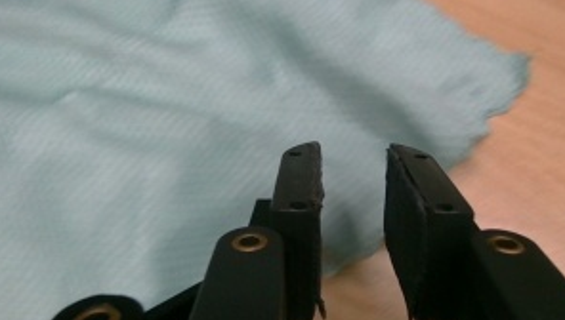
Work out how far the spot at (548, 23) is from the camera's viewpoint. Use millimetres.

~162 mm

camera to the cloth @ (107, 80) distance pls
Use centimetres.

~16.1 cm

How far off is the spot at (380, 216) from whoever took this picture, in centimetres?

~13.1 cm

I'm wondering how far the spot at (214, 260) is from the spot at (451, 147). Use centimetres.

~10.3 cm

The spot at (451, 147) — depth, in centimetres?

~14.1 cm

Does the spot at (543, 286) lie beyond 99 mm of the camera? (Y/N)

N

